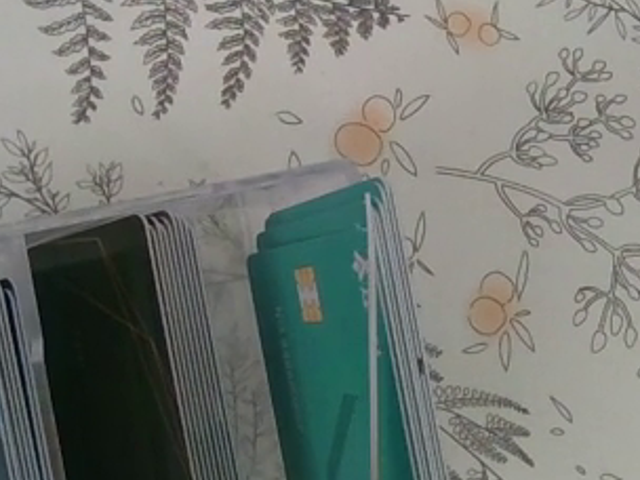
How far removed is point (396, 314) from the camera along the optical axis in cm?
13.8

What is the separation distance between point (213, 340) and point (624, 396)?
0.13 meters

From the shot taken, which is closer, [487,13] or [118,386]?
[118,386]

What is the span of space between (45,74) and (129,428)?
0.328 feet

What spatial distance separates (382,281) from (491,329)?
3.77 inches

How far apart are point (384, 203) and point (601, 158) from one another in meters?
0.11

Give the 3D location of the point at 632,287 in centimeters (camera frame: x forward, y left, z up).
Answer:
(22.8, -8.8, -1.3)

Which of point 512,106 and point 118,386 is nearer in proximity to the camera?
point 118,386

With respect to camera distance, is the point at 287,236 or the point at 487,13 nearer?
the point at 287,236

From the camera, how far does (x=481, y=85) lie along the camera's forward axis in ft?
0.74

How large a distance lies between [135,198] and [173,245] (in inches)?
2.53

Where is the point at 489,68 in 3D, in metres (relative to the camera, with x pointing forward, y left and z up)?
(0.227, -0.047, 0.047)

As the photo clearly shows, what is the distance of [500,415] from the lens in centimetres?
22.3

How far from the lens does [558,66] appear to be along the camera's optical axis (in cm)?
22.9

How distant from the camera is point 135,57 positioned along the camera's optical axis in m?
0.22

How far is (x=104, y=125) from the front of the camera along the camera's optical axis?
21.8cm

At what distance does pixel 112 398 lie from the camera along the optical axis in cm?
16.8

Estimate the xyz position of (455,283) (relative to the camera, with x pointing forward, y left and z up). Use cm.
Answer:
(22.4, -3.7, -1.2)

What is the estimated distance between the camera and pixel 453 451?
0.22 m

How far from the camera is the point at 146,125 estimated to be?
8.61 inches

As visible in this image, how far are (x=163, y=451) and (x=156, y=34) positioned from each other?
4.41 inches
